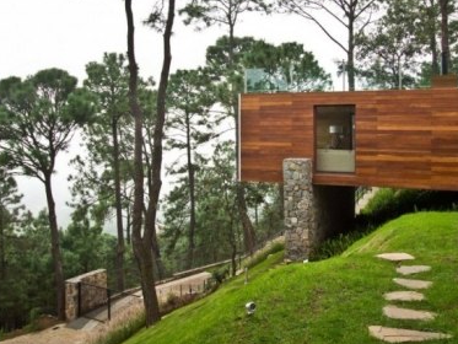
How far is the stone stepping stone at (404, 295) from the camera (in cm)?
399.5
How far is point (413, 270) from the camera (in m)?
4.730
